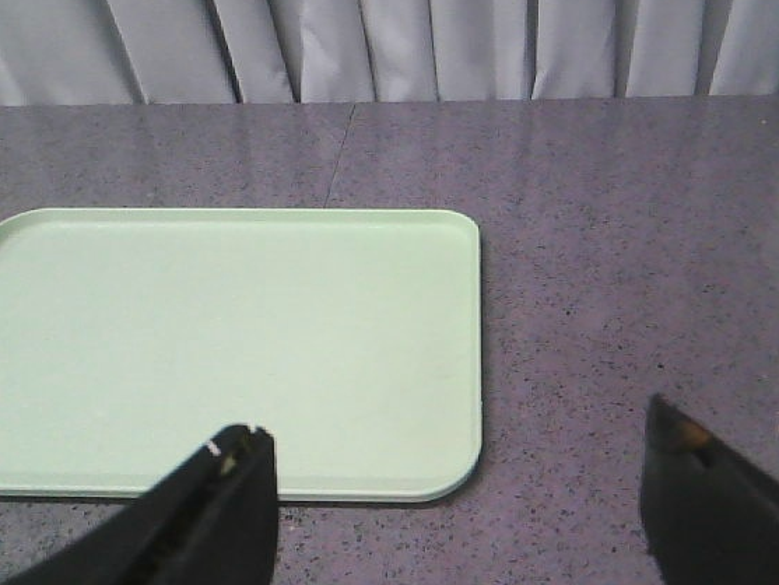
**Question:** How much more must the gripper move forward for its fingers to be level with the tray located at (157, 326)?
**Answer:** 12.4in

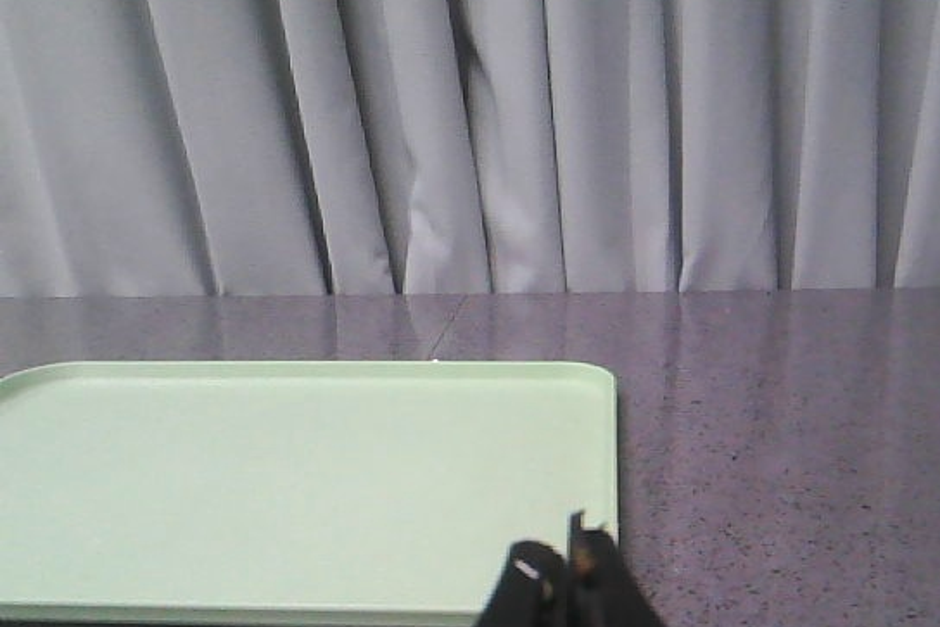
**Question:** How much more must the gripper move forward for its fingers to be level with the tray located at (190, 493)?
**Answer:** 10.0in

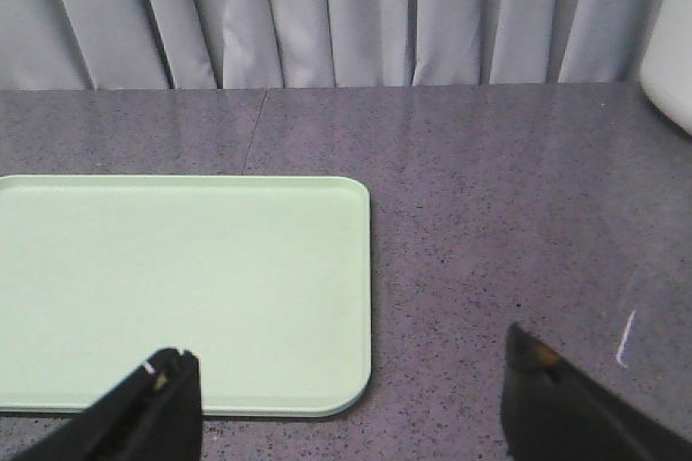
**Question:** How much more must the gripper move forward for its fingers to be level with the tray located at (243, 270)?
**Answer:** 12.5in

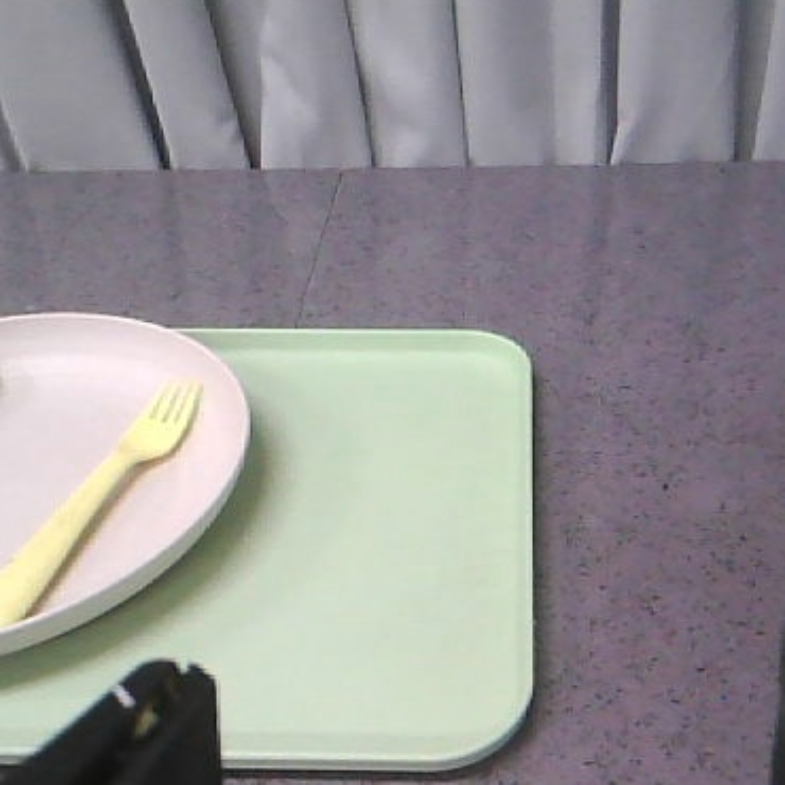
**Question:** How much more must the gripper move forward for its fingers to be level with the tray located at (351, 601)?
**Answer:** 10.3in

